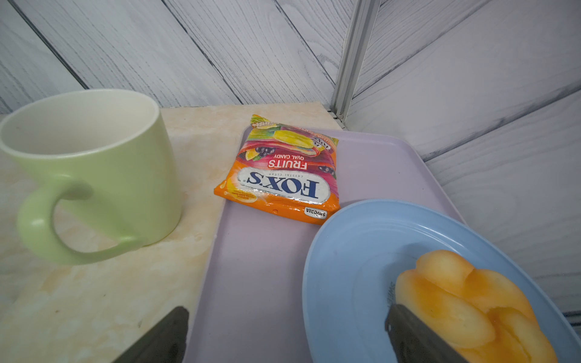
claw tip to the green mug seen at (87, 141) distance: 191mm
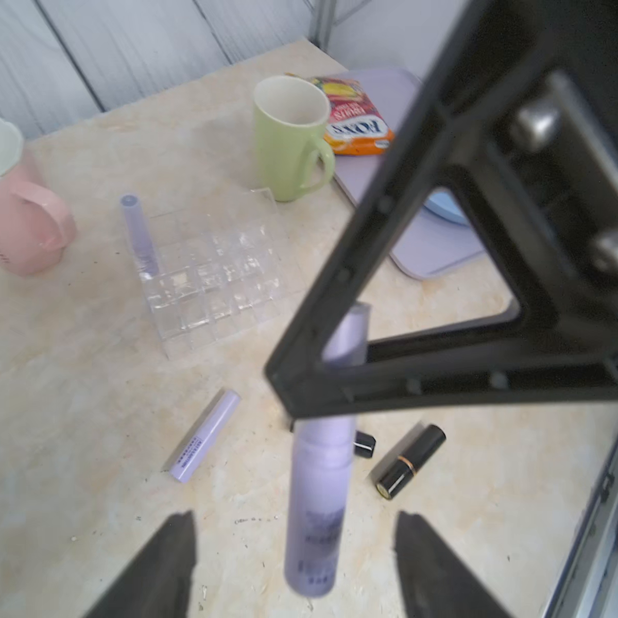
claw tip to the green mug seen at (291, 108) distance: 407mm
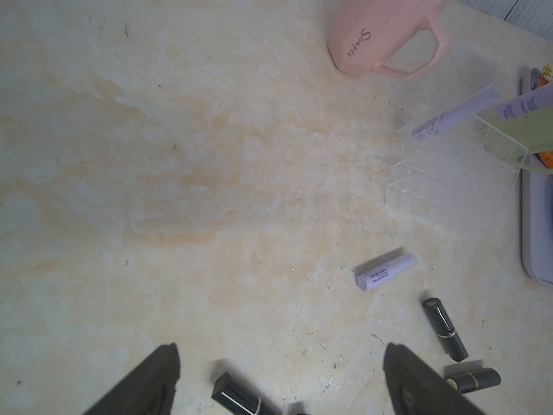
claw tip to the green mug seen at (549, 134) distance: 435mm
